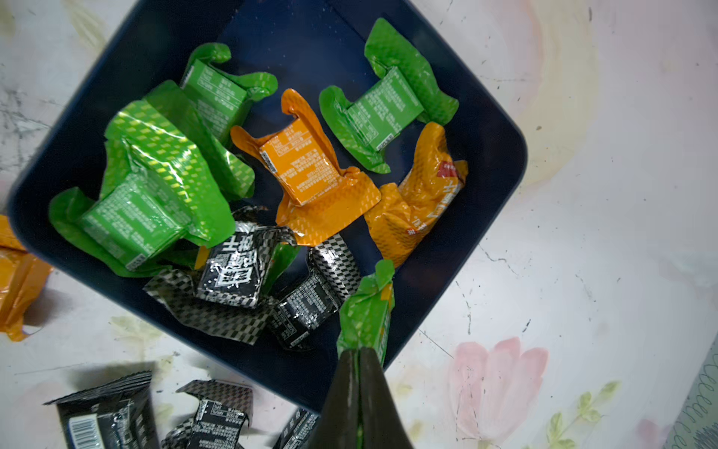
Between pixel x=483, y=268 and pixel x=285, y=67, the one that lies farther from the camera is pixel x=483, y=268.
The image puts pixel x=408, y=202 at a depth of 176 mm.
Of the two, pixel x=480, y=307 and pixel x=442, y=206, the farther is pixel x=480, y=307.
Seen from the camera, pixel x=416, y=237 lies at a depth of 168 mm.
